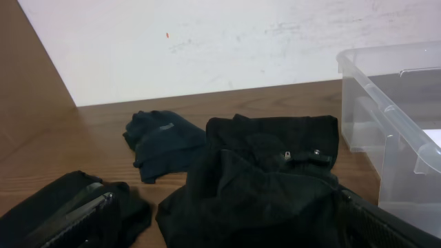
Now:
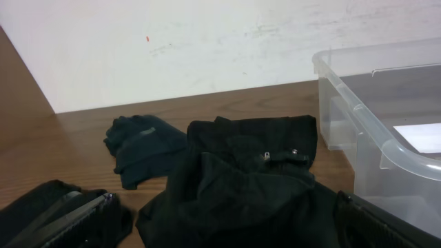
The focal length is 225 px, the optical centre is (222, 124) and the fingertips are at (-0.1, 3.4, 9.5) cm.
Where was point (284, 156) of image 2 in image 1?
[306, 156]
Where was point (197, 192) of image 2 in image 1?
[218, 189]
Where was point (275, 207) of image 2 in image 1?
[298, 207]
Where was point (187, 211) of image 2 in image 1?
[208, 208]
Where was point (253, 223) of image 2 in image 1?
[275, 223]
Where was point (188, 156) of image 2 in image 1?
[207, 153]
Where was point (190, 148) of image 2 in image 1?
[209, 145]
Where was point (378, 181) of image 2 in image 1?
[407, 186]
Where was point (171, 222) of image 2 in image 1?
[192, 218]
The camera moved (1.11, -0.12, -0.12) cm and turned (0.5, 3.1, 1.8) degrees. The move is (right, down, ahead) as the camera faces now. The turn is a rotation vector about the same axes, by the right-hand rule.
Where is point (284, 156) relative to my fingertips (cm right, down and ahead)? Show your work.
Match in image 1: (306, 156)
Lens distortion: small
Without the rotation = (306, 156) rotated by (-0.5, -3.1, -1.8) degrees = (293, 155)
Parallax in x = 293 − 284 = 9 px, too small to triangulate
Depth by eye ≈ 29.1 cm
Right of the camera = (x − centre x) × depth ÷ focal length = (284 − 222) × 29.1 ÷ 225 = 8.0 cm
Down from the camera = (y − centre y) × depth ÷ focal length = (156 − 124) × 29.1 ÷ 225 = 4.1 cm
From the fingertips = (right, down, depth) − fingertips = (8.0, 4.1, 29.1) − (-0.1, 3.4, 9.5) = (8.1, 0.7, 19.6) cm
Between the fingers? no
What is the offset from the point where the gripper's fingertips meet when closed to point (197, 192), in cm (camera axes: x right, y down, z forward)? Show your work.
Match in image 1: (218, 189)
Lens distortion: small, but the parallax is too slight for a reliable depth
Depth by eye ≈ 25.0 cm
Right of the camera = (x − centre x) × depth ÷ focal length = (197 − 222) × 25.0 ÷ 225 = -2.8 cm
Down from the camera = (y − centre y) × depth ÷ focal length = (192 − 124) × 25.0 ÷ 225 = 7.6 cm
From the fingertips = (right, down, depth) − fingertips = (-2.8, 7.6, 25.0) − (-0.1, 3.4, 9.5) = (-2.7, 4.2, 15.5) cm
Between the fingers? no
